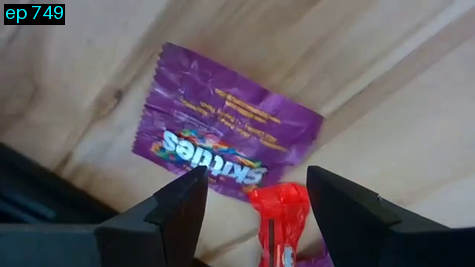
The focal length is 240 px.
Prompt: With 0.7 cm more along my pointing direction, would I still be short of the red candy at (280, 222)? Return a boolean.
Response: true

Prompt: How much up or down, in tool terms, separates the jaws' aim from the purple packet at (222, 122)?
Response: up 2.1 cm

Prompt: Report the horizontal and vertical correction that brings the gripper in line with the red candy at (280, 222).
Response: right 1.4 cm / down 3.9 cm

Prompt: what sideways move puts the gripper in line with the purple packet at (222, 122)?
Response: left 1.9 cm

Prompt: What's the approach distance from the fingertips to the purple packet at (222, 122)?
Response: 1.9 cm

